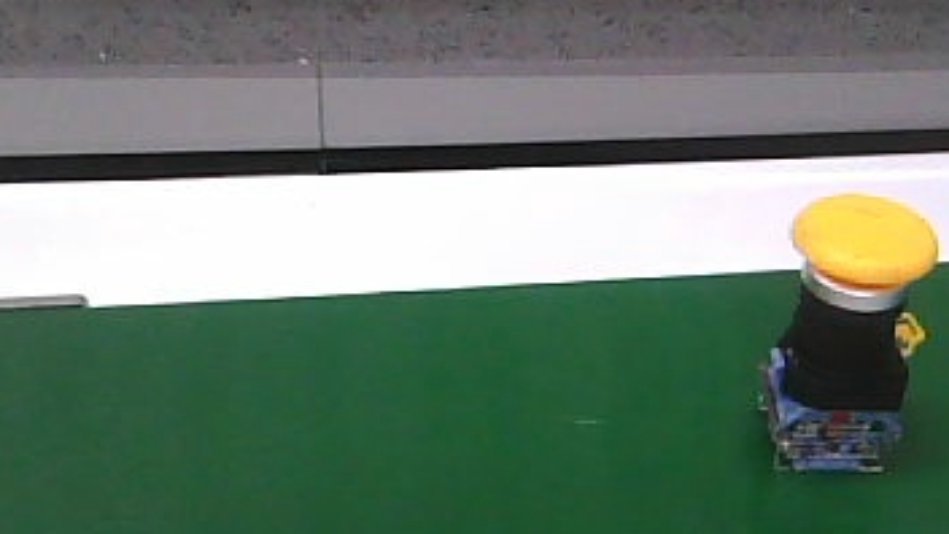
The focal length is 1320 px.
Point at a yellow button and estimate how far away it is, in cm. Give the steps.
Pixel: (872, 244)
Endpoints: (793, 241), (936, 241)
Size in the image = 936 − 793 = 143 px
Actual size ≈ 3.7 cm
Distance from the camera = focal length × actual size / size in the image = 1320 × 3.7 / 143 = 34.2 cm
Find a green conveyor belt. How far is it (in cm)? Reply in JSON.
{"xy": [49, 494], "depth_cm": 35.2}
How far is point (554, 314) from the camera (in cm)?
42.9
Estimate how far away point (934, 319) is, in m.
0.437
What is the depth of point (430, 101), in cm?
61.3
